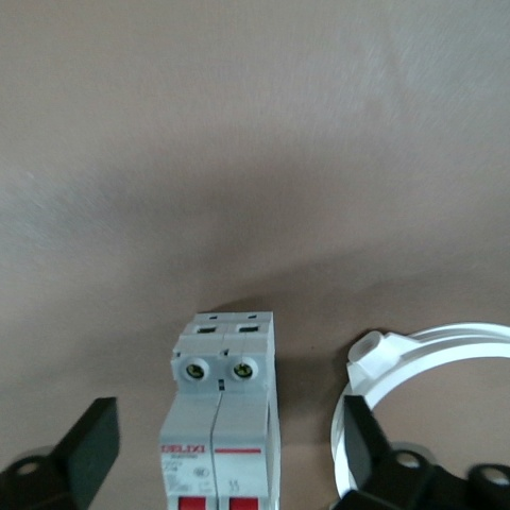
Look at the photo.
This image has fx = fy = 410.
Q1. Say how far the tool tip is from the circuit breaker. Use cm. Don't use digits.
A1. Three centimetres.

